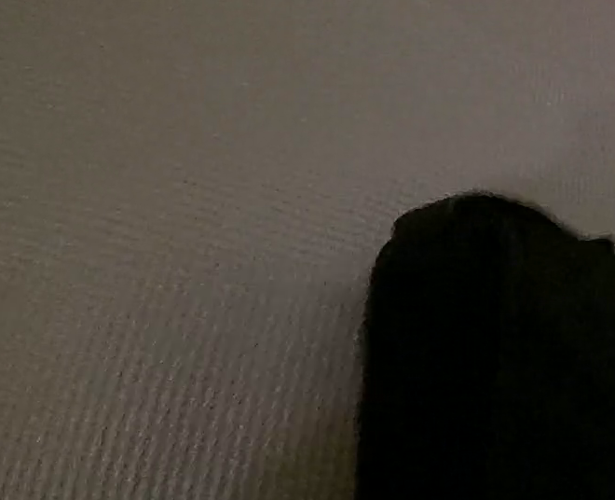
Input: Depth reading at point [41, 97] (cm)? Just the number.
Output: 15.4
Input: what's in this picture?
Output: a dim close-up of a greyish-brown ribbed surface, with a dark black shape covering the lower right.
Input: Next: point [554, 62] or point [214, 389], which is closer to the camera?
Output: point [214, 389]
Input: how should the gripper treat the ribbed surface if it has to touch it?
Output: touch it lightly and move slowly so it doesn't snag or scuff the texture.
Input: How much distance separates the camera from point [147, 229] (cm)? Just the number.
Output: 14.4
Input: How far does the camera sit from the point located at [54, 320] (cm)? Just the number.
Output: 12.7
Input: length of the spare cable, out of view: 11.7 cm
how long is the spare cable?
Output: the spare cable is 11.7 cm long.
